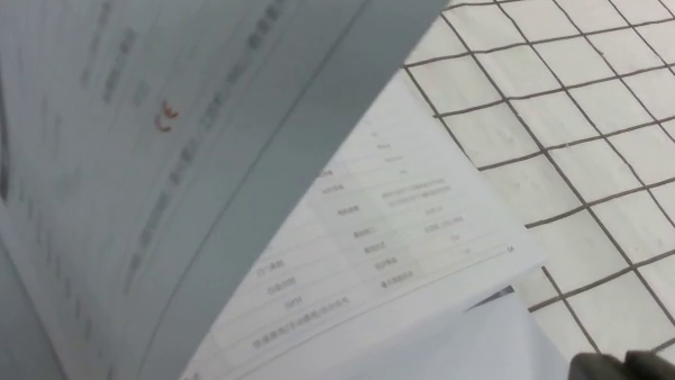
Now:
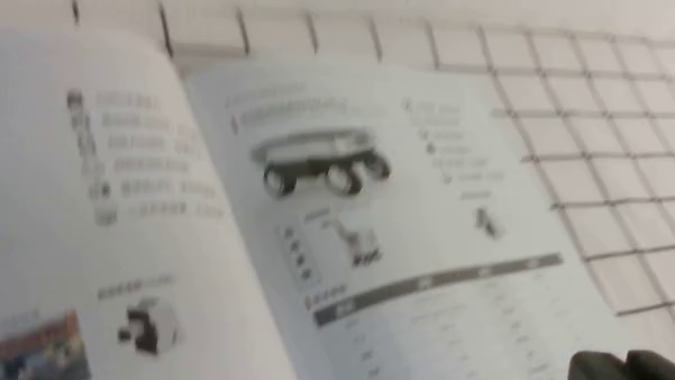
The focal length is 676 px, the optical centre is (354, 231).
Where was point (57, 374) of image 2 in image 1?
out of view
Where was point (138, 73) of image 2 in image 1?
out of view
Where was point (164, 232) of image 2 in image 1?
out of view
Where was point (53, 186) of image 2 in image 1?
out of view
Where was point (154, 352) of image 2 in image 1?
out of view
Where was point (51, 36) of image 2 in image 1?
out of view
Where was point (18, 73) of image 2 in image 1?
out of view
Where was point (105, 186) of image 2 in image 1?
out of view
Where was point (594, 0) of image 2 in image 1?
out of view
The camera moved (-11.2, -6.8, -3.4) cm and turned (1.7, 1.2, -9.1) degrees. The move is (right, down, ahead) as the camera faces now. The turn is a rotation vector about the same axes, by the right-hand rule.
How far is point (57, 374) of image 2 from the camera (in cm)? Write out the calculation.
Same point in image 1: out of view, so can't triangulate
Depth ≈ 24.2 cm
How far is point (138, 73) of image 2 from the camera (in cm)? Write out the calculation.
Same point in image 1: out of view, so can't triangulate
Depth ≈ 32.5 cm
